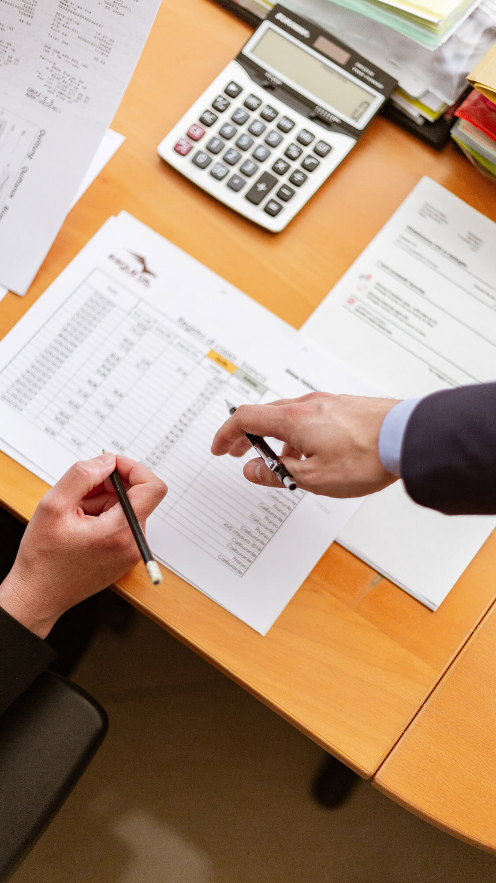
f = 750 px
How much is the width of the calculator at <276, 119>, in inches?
Approx. 5.4 inches.

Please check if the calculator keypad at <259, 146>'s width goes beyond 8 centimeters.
Yes.

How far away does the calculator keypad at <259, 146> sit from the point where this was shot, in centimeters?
Approx. 68.2 centimeters.

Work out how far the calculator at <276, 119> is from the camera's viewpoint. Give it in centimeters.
Approx. 68.8 centimeters.

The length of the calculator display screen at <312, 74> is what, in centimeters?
Approx. 11.9 centimeters.

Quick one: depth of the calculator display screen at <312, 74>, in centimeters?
Approx. 70.0 centimeters.

